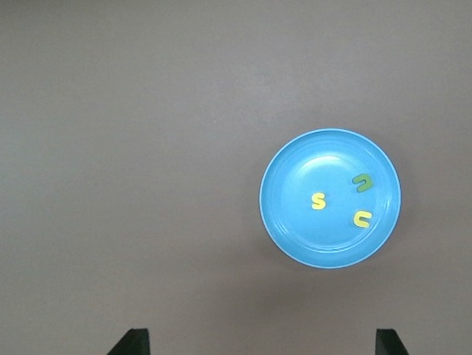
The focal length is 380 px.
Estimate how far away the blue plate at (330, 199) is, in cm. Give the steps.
Real span ≈ 19.7 cm
Edges: (259, 198), (400, 198)
Span in the image = 400 − 259 = 141 px
Distance = focal length × real span ÷ span in the image = 380 × 19.7 ÷ 141 = 53.1 cm
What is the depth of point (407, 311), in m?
0.58
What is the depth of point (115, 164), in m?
0.56
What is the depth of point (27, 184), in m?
0.56
